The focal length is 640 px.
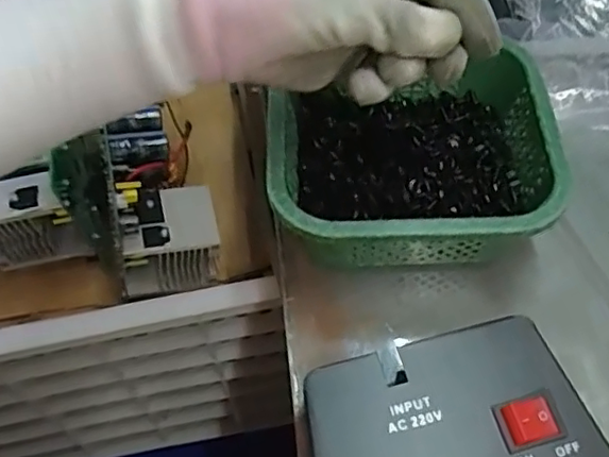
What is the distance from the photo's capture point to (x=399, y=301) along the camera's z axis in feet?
1.293

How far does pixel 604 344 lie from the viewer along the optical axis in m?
0.372

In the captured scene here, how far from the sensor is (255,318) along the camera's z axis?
1.808 feet

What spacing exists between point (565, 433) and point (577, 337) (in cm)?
7.5

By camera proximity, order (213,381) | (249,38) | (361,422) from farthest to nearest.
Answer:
(213,381)
(361,422)
(249,38)

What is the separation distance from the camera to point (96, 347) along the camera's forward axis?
1.745 feet

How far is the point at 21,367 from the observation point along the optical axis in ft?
1.757

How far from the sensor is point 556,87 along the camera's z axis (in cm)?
47.2

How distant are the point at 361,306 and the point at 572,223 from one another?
149 mm

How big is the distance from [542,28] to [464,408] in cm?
28.0

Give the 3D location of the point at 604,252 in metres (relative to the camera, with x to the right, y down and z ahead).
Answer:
(0.193, 0.015, 0.402)

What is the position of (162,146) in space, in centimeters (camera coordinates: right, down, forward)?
(-10.6, -6.1, 48.5)

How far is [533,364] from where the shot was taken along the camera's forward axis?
333 mm

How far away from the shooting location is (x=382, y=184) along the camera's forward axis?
1.328 ft

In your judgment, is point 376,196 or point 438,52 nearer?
point 438,52

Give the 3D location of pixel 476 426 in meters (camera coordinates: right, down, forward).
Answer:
(0.087, 0.101, 0.321)

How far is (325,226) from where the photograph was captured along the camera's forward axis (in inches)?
13.33

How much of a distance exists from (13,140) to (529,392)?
0.286 metres

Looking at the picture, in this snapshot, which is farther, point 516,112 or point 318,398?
point 516,112

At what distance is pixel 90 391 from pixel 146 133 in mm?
266

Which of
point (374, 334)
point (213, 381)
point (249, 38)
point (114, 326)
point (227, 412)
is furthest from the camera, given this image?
point (227, 412)

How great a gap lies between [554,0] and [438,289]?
8.90 inches

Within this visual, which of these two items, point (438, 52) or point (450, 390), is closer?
point (438, 52)
